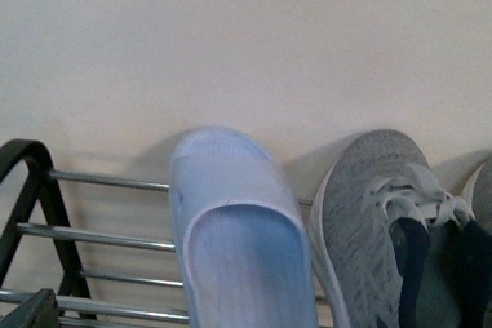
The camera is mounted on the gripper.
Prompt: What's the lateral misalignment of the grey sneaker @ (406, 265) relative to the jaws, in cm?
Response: 8 centimetres right

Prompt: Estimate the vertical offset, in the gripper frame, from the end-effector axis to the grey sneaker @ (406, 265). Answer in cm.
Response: 10 centimetres down

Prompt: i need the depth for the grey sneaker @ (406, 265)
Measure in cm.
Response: 27 centimetres

